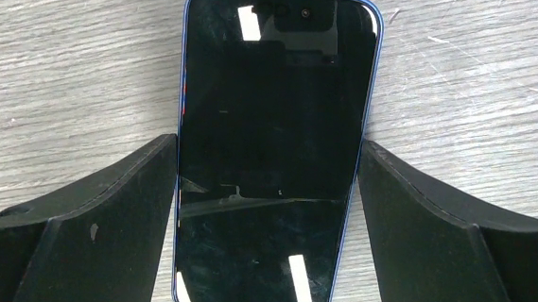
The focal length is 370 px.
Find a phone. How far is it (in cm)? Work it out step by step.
Location: (272, 162)
Edge pixels: (178, 144), (359, 166)
Size in the image = √((359 - 178)² + (166 - 144)²) = 182 px
Actual size ≈ 7.1 cm
Depth = focal length × actual size / size in the image = 370 × 7.1 / 182 = 14.4 cm
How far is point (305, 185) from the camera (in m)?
0.145
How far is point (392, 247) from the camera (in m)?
0.105
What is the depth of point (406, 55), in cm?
14.3
